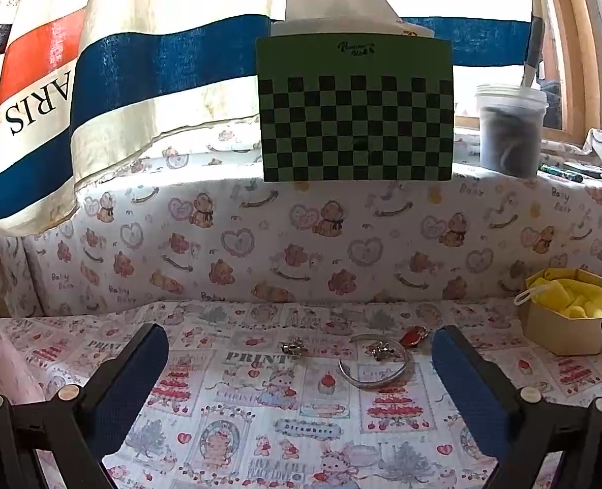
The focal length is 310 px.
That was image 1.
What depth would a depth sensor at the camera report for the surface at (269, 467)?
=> About 15.3 cm
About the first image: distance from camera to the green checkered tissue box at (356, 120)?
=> About 24.7 cm
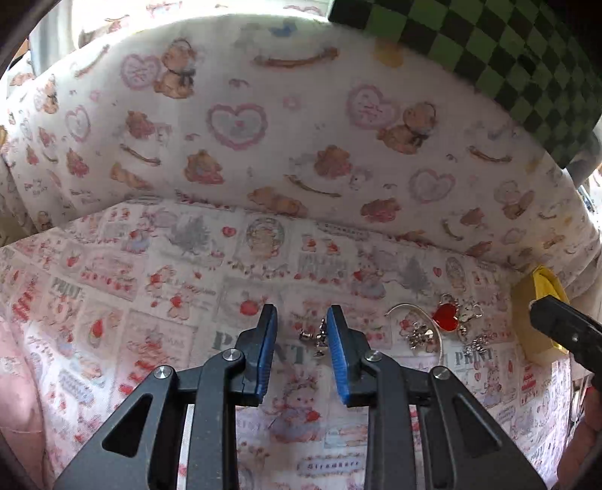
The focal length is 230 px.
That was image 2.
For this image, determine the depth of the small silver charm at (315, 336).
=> About 12.9 cm
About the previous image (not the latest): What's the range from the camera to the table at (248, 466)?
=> About 15.4 cm
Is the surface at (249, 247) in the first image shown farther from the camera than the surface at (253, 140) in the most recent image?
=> Yes
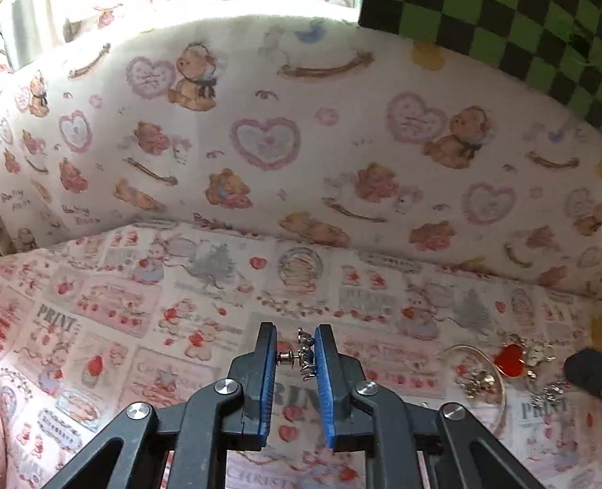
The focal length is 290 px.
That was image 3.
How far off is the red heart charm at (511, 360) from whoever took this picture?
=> About 14.0 cm
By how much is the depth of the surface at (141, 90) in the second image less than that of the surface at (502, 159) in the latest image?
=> 3.4 cm
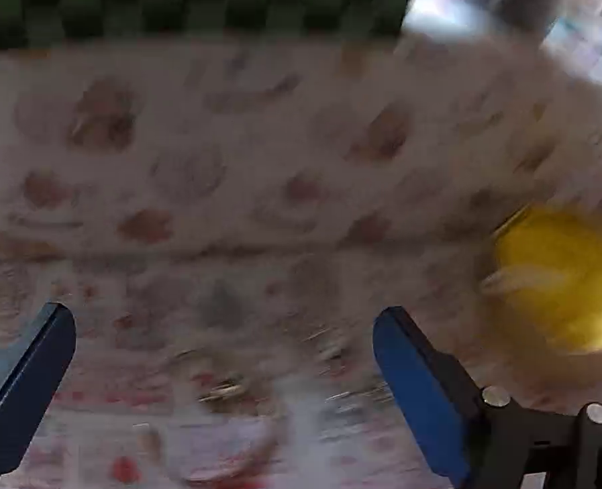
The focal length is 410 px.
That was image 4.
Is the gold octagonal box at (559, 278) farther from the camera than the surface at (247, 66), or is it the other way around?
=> The gold octagonal box at (559, 278)
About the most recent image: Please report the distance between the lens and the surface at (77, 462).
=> About 14.2 cm
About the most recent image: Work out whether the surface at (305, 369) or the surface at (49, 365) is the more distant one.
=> The surface at (305, 369)
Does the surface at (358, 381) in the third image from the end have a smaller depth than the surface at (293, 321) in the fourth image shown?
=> Yes
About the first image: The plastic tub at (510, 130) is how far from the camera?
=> About 27.2 cm
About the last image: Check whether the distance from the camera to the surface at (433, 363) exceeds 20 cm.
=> No
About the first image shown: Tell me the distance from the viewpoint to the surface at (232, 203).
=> About 30.8 cm
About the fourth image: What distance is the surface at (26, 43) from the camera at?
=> About 9.9 cm
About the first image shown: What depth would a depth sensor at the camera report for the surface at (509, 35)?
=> About 24.1 cm
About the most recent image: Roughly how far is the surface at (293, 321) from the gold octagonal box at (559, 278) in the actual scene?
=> About 14.9 cm
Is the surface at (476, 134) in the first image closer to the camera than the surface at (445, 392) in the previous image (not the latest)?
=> No
